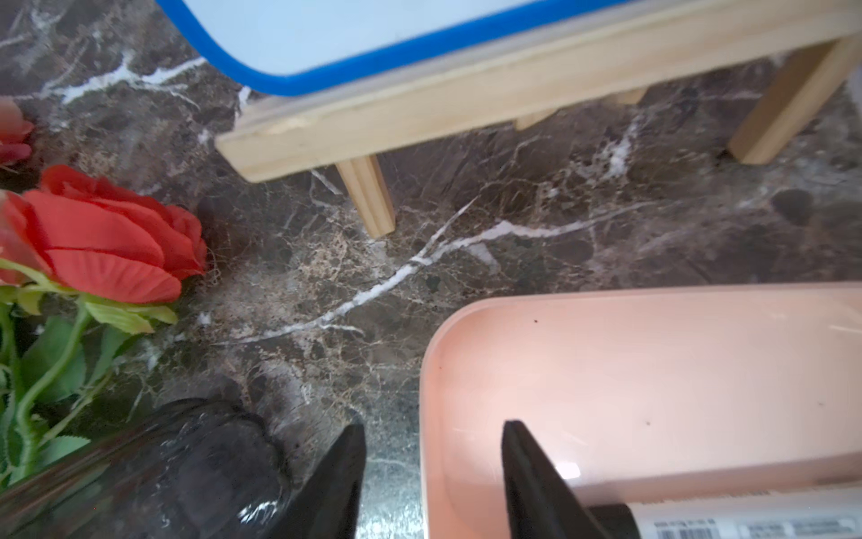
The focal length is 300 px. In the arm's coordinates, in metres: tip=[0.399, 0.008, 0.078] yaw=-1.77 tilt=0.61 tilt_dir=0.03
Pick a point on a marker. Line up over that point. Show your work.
Marker: at (745, 518)
Spot straight below the gripper: (448, 390)
Gap right in the image ≈ 0.115 m
Gap up in the image ≈ -0.034 m
Image right, in the arm's axes = (cos(yaw), sin(yaw)) = (cos(-1.77), sin(-1.77)) = (-0.198, -0.980)
Image up, in the arm's axes = (-sin(yaw), cos(yaw)) = (0.980, -0.198)
Move = gap right × image right + gap up × image up = 0.115 × (-0.198, -0.980) + (-0.034) × (0.980, -0.198) = (-0.056, -0.106) m
Target = tip + move = (0.399, 0.008) + (-0.056, -0.106) = (0.343, -0.098) m
Length of the move = √((-0.056)² + (-0.106)²) = 0.120 m
Lined up already (within 0.02 m)? 0.120 ≥ 0.02, so no
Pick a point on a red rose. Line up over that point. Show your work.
Red rose: at (102, 242)
Spot straight below the gripper: (448, 390)
Gap right in the image ≈ -0.157 m
Gap up in the image ≈ 0.067 m
Image right, in the arm's axes = (cos(yaw), sin(yaw)) = (cos(-1.77), sin(-1.77)) = (-0.198, -0.980)
Image up, in the arm's axes = (-sin(yaw), cos(yaw)) = (0.980, -0.198)
Move = gap right × image right + gap up × image up = -0.157 × (-0.198, -0.980) + 0.067 × (0.980, -0.198) = (0.097, 0.141) m
Target = tip + move = (0.399, 0.008) + (0.097, 0.141) = (0.496, 0.149) m
Length of the move = √(0.097² + 0.141²) = 0.171 m
Lined up already (within 0.02 m)? 0.171 ≥ 0.02, so no
